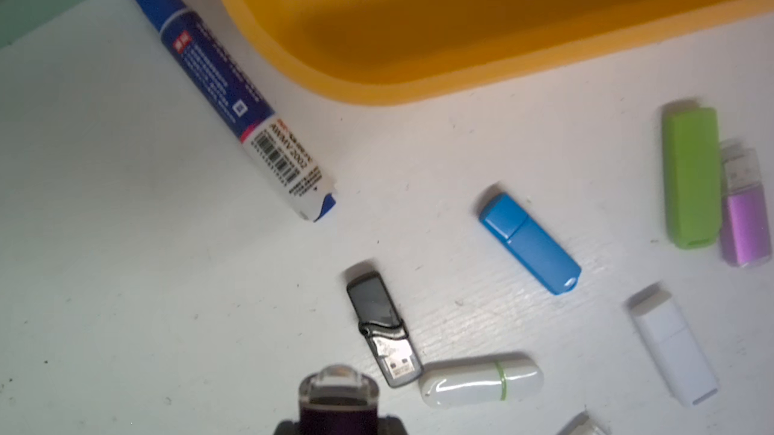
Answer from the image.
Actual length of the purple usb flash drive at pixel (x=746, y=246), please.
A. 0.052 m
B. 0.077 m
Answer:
A. 0.052 m
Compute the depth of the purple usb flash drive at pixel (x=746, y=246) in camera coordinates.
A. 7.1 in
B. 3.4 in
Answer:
A. 7.1 in
